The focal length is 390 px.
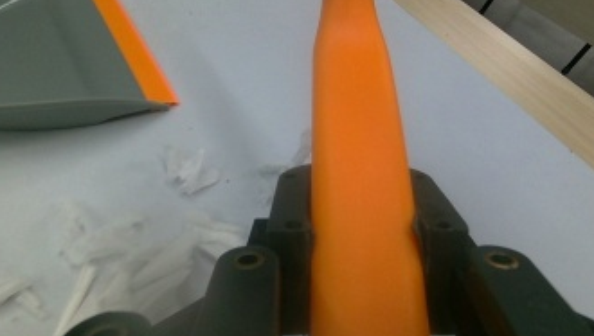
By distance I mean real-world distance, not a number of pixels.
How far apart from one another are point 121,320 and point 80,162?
15.4cm

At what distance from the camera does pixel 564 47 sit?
4.921 ft

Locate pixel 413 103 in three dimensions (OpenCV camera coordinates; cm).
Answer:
(7.3, -4.0, 24.2)

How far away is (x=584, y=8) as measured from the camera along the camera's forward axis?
106.7 centimetres

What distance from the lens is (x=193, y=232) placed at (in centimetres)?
17.4

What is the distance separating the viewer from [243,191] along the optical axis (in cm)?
19.0

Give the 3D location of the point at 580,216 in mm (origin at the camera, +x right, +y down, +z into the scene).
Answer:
(151, 26, 198)

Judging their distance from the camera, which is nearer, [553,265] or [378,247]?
[378,247]

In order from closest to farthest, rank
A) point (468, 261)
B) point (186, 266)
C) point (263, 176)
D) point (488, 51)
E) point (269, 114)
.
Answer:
point (468, 261)
point (186, 266)
point (263, 176)
point (269, 114)
point (488, 51)

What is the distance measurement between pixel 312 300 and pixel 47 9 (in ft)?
0.90

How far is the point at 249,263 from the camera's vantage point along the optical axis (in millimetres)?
75

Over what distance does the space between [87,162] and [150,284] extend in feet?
0.24

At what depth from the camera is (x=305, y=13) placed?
293 millimetres

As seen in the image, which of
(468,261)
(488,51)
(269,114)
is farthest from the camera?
(488,51)

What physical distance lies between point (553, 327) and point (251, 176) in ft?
0.51

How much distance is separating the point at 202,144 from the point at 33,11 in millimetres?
156

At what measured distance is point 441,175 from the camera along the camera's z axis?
20.8cm

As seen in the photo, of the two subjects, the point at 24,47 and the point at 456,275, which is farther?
the point at 24,47

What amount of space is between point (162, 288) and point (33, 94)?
13.6cm

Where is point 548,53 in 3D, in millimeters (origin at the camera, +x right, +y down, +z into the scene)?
(1035, -475, 1557)

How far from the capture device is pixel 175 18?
27.3cm

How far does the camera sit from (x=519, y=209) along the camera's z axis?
198 millimetres

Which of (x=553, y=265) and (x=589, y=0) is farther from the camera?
(x=589, y=0)
